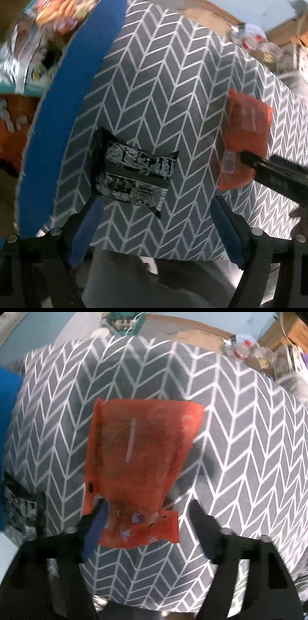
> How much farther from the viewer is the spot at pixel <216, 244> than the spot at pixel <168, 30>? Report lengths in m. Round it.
0.04
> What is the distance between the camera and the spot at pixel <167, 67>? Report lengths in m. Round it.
0.20
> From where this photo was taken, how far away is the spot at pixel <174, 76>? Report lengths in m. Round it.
0.20
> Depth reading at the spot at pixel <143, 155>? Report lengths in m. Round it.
0.19
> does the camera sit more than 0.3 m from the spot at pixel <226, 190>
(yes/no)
no
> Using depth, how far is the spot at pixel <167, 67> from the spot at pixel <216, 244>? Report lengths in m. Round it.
0.28
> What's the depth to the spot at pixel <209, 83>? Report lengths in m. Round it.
0.21
